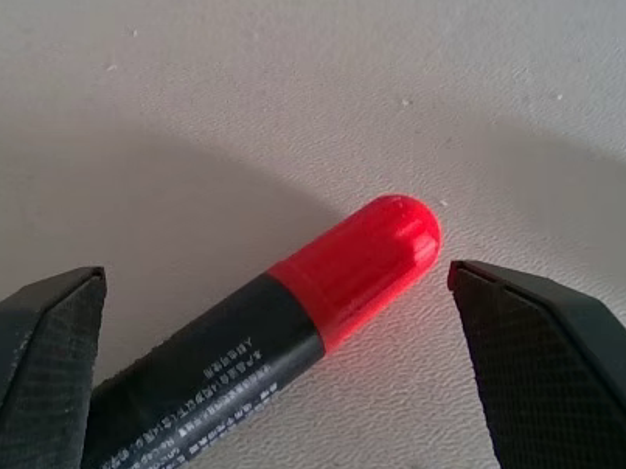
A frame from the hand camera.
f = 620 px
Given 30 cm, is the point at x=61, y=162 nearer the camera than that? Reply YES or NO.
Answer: YES
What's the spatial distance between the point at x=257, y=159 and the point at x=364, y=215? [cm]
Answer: Roughly 3.5 cm.
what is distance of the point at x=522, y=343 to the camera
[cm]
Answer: About 8.3 cm from the camera.
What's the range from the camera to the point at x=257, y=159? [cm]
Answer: Close to 15.0 cm.
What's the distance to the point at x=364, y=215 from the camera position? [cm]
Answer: Roughly 13.0 cm from the viewpoint.
